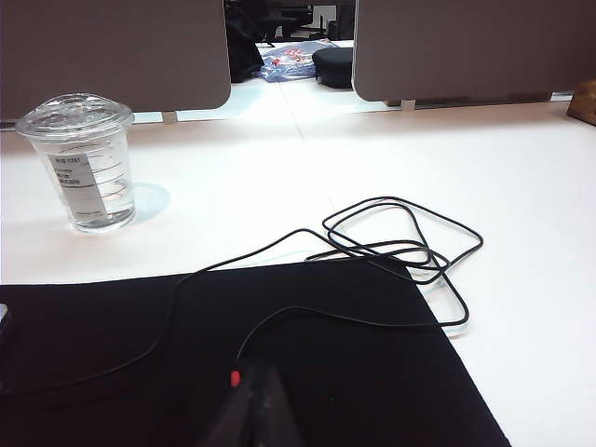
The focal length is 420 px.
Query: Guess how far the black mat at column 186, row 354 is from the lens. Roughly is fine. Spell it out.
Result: twenty-eight centimetres
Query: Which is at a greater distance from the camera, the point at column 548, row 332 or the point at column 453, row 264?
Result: the point at column 453, row 264
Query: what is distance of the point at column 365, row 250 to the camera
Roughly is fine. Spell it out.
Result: thirty-nine centimetres
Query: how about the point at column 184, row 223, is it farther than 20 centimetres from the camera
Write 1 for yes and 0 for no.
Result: 1
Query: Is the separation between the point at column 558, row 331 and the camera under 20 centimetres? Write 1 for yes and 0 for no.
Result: 0
